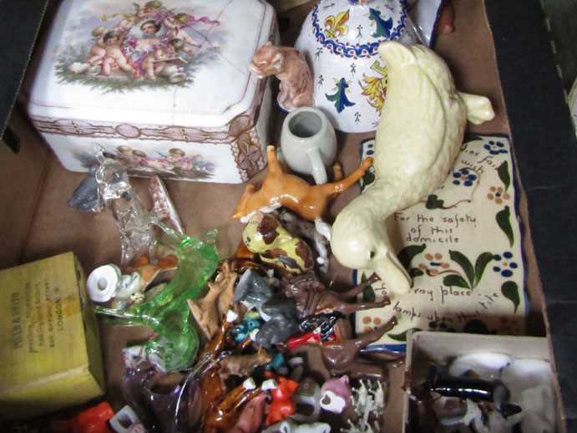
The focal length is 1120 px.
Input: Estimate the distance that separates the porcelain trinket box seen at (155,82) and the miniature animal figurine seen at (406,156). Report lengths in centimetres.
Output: 18.8 centimetres
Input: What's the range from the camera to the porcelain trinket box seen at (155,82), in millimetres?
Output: 807 millimetres
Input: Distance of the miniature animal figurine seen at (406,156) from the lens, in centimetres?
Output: 77.1 centimetres
